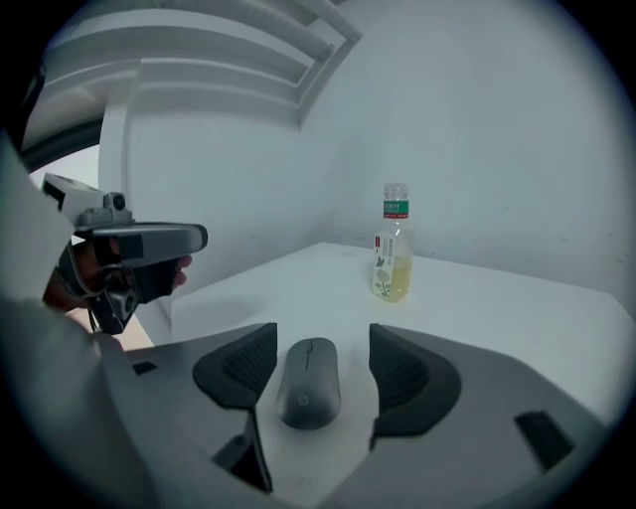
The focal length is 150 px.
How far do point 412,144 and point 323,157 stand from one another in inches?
18.15

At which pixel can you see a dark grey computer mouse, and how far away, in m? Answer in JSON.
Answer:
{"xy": [309, 384], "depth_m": 0.109}

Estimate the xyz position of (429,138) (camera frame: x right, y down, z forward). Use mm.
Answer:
(399, -422, 398)

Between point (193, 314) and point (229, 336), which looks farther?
point (193, 314)

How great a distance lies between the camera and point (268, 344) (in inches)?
3.20

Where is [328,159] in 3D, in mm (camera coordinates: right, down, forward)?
(41, -504, 728)

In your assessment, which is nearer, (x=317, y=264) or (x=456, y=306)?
(x=456, y=306)

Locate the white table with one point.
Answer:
(498, 307)

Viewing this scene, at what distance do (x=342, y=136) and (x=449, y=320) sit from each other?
0.827 meters

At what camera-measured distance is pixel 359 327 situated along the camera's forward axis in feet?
0.708

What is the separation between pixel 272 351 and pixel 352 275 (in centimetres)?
31.2

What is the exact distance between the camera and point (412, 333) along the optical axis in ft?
0.225

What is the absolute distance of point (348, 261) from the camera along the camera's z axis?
0.464 m

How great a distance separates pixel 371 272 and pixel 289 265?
0.245 m

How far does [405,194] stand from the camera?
204 millimetres

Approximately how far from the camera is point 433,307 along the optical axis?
0.229 meters

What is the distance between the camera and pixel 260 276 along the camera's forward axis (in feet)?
1.339

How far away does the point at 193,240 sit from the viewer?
10.7cm

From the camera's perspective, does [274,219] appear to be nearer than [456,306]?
No
